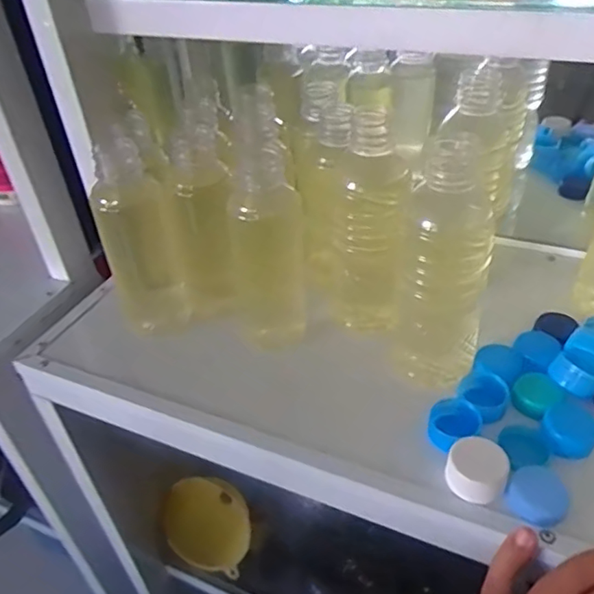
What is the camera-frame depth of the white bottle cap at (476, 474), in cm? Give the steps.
Edge pixels: (477, 436), (477, 504)
Actual size across the line of sight ≈ 3.9 cm
Apparent size = 504 - 436 = 68 px
Focal length ≈ 550 px
Depth = focal length * actual size / apparent size = 550 * 3.9 / 68 = 31.5 cm
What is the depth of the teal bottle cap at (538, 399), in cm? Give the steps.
Edge pixels: (518, 410), (550, 378)
Actual size across the line of sight ≈ 3.0 cm
Apparent size = sqrt((550 - 518)^2 + (410 - 378)^2) = 45 px
Depth = focal length * actual size / apparent size = 550 * 3.0 / 45 = 36.7 cm
